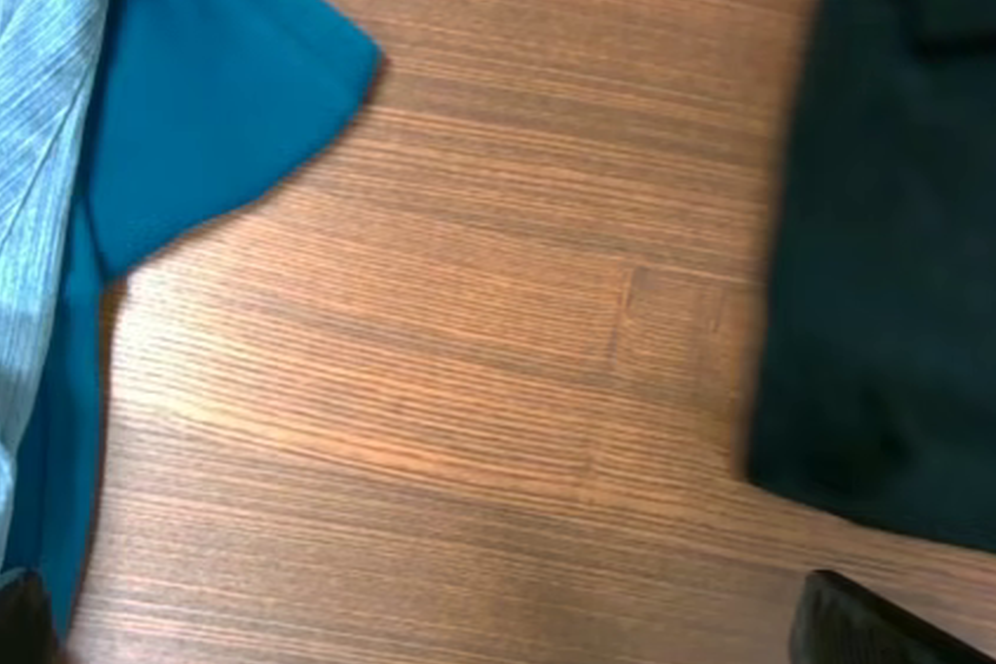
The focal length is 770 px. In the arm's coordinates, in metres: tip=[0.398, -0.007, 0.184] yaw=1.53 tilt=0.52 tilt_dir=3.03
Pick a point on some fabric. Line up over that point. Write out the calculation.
Fabric: pixel (971, 410)
Spot straight below the gripper: (406, 459)
Gap right in the image ≈ 0.223 m
Gap up in the image ≈ 0.020 m
Image right, in the arm's axes = (cos(yaw), sin(yaw)) = (cos(1.53), sin(1.53)) = (0.041, 0.999)
Image up, in the arm's axes = (-sin(yaw), cos(yaw)) = (-0.999, 0.041)
Move = gap right · image right + gap up · image up = 0.223 · (0.041, 0.999) + 0.020 · (-0.999, 0.041) = (-0.011, 0.224) m
Target = tip + move = (0.398, -0.007) + (-0.011, 0.224) = (0.387, 0.217) m
Distance to move = √((-0.011)² + 0.224²) = 0.224 m
Already lined up (within 0.02 m)? 0.224 ≥ 0.02, so no
